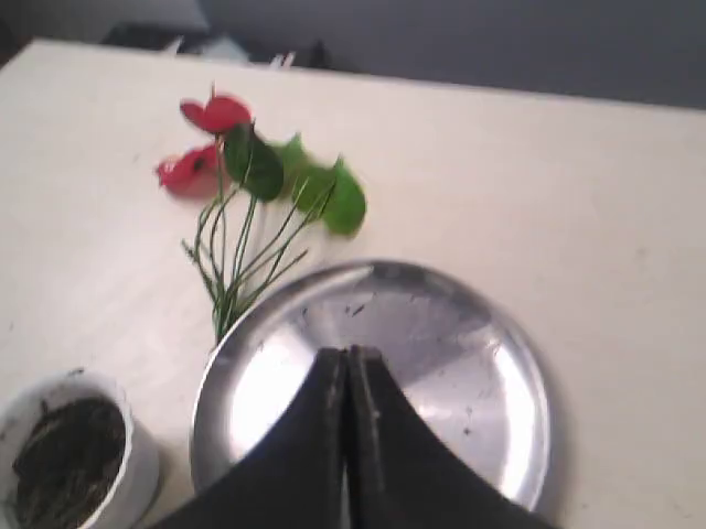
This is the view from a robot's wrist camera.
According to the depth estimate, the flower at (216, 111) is 53 centimeters from the camera.
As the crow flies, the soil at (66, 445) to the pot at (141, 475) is 6 centimeters.
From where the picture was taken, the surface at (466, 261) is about 47 centimeters away.
